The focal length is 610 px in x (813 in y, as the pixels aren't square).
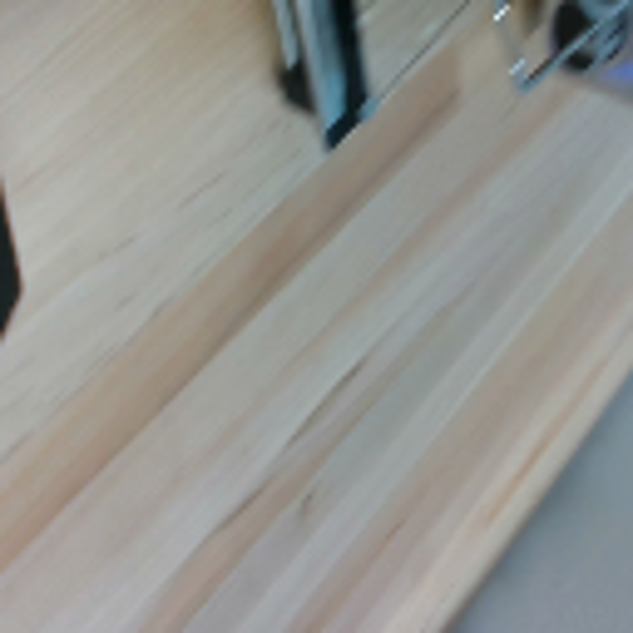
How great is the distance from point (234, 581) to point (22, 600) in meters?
0.12

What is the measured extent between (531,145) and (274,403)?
223mm

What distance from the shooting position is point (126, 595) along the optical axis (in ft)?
1.06

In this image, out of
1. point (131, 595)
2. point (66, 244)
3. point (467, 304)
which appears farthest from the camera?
point (467, 304)

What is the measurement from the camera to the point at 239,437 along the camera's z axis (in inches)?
13.34

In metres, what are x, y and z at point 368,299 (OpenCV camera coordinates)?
(0.031, -0.007, 0.367)

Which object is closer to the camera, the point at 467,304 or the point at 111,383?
the point at 111,383

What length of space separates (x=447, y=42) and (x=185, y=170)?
0.534 feet

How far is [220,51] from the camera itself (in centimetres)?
26.4

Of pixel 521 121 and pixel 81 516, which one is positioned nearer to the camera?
pixel 81 516

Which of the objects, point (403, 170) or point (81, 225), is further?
point (403, 170)

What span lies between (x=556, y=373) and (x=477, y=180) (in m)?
0.22

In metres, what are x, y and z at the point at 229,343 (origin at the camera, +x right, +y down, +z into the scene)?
(-0.045, 0.011, 0.315)

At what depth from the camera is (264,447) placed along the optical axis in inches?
13.89

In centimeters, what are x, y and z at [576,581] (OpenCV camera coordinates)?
(27.1, 20.9, 64.6)

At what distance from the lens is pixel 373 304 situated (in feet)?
1.22

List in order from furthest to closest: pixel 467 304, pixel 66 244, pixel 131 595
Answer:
pixel 467 304 > pixel 131 595 > pixel 66 244

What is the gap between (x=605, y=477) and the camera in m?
0.68

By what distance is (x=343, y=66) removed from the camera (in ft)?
0.84

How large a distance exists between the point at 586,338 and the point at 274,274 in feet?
1.20

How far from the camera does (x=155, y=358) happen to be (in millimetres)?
291

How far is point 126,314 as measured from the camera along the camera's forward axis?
0.900ft

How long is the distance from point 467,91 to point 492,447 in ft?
0.81
